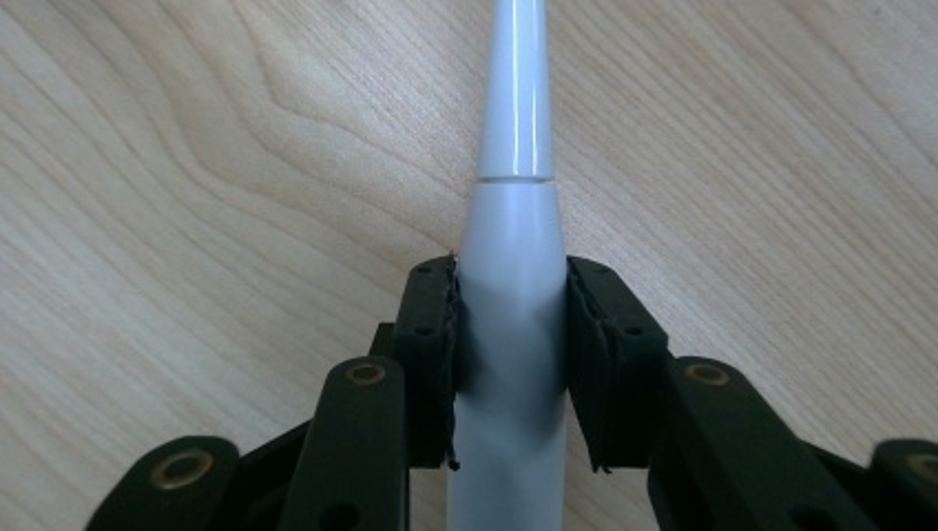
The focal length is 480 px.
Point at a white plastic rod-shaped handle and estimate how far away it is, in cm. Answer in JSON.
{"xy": [505, 485], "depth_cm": 8.9}
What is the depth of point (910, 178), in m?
0.121
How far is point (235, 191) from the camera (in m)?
0.122
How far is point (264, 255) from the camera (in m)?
0.122
